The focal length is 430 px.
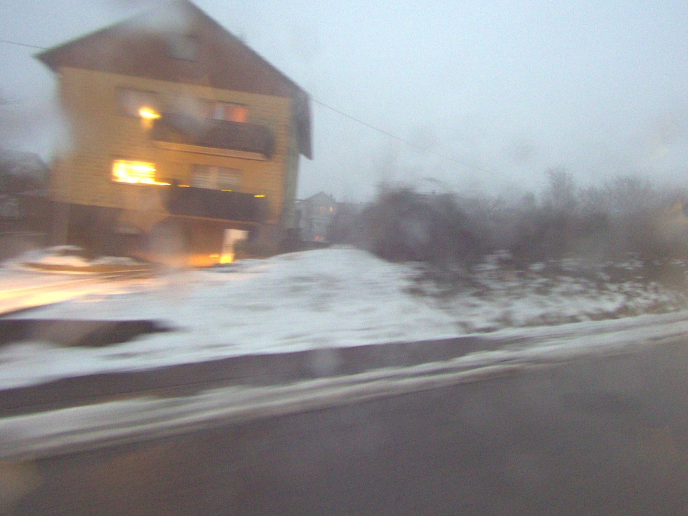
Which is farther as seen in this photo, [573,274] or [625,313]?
[573,274]

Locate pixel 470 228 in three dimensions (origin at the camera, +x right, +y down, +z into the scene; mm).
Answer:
(3259, -731, 10923)

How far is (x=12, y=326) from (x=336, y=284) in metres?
4.80

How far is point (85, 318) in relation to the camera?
602cm

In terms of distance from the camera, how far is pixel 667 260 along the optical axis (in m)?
15.5

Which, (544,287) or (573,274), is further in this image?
(573,274)

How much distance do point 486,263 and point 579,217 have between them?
14.6ft

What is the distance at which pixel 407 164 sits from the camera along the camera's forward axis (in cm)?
1094

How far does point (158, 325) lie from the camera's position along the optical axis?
6.43 metres

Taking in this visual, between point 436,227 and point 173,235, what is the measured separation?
43.1 ft

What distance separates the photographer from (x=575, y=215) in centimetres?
1379

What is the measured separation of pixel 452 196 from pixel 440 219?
79cm

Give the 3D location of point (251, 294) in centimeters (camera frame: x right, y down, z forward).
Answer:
(-157, 60, 753)

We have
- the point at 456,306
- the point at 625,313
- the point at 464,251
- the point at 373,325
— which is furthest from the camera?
the point at 625,313

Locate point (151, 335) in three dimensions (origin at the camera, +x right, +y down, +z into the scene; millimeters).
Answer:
(-2687, 1045, 6249)

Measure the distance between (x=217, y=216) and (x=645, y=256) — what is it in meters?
16.9

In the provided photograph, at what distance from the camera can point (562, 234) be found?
12.5 metres

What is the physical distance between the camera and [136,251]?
756 inches

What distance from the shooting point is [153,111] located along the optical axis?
1386mm

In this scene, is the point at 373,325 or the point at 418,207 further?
the point at 418,207

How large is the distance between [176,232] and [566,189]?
51.0 feet

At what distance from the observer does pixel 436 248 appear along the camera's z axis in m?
10.3

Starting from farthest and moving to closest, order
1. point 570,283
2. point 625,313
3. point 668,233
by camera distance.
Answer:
point 668,233 > point 570,283 > point 625,313
